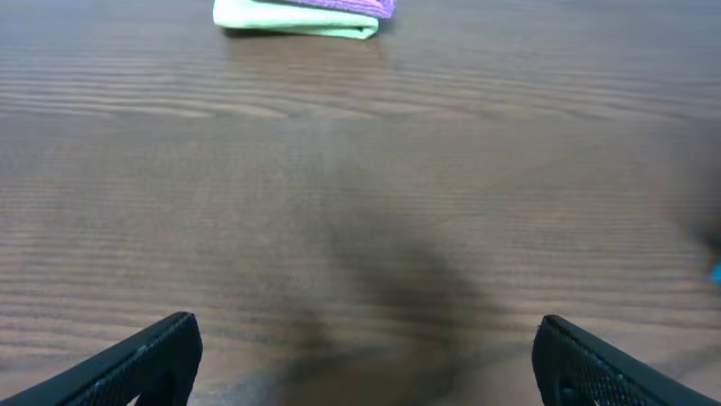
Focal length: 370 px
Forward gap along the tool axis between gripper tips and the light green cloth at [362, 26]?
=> Ignoring sideways offset, the light green cloth at [362, 26] is ahead of the fingertips along the approach axis by 32.4cm.
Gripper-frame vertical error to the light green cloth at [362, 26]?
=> The gripper's vertical error to the light green cloth at [362, 26], expressed in its own frame, is 7.1cm up.
